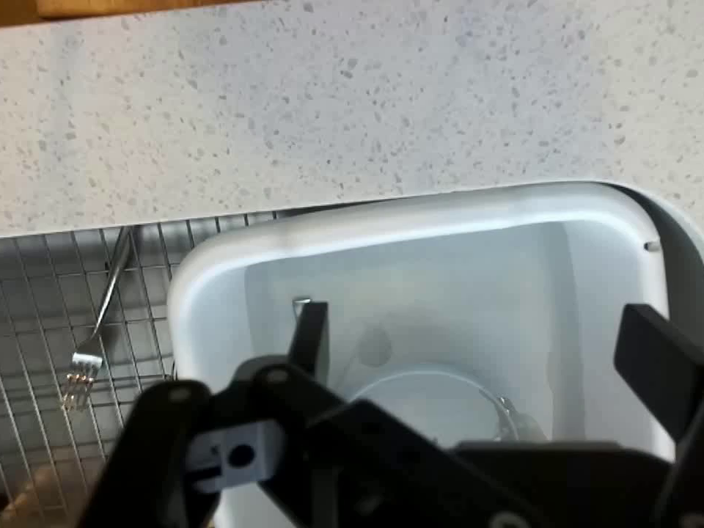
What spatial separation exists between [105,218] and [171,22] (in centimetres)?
12.4

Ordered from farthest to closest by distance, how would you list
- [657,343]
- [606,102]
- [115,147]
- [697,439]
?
1. [115,147]
2. [606,102]
3. [657,343]
4. [697,439]

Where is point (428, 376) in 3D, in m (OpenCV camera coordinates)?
(0.072, 0.106, 0.501)

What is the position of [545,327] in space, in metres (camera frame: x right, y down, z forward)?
(0.178, 0.058, 0.486)

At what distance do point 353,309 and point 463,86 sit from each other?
0.244 metres

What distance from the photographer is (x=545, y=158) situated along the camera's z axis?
31.2 cm

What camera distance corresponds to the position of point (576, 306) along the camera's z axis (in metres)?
0.460

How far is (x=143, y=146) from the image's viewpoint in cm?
33.1

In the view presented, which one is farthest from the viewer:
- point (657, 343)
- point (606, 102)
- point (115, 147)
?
point (115, 147)

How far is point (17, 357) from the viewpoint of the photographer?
57.5cm

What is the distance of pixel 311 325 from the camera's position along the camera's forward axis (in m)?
0.143

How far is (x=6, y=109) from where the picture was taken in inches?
13.08

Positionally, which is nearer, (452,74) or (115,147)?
(452,74)

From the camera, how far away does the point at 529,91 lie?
305 mm

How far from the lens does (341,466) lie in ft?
0.286

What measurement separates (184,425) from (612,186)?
30.2 centimetres

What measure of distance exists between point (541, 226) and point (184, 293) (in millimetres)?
300

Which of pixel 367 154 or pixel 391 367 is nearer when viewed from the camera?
pixel 367 154

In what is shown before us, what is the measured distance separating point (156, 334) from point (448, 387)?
0.996ft

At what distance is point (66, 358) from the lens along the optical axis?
0.575 m

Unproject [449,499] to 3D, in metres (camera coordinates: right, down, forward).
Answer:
(0.013, 0.032, 0.074)

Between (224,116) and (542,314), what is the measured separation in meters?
0.326
